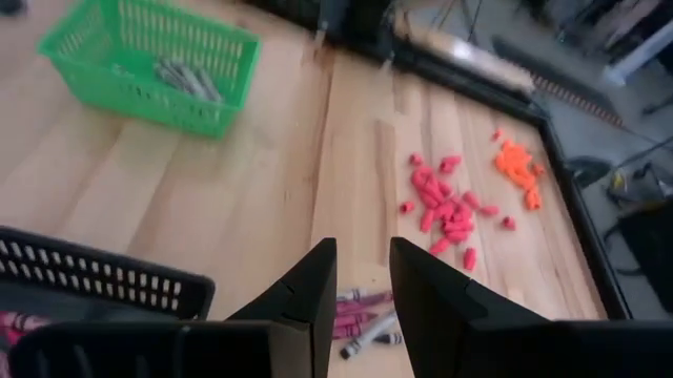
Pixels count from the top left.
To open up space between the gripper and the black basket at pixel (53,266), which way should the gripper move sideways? Right.
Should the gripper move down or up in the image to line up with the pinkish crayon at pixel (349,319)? Down.
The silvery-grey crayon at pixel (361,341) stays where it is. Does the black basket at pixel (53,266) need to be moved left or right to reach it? Right.
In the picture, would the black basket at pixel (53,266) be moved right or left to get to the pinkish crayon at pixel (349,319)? Right.
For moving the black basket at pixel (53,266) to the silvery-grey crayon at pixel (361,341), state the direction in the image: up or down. Down.
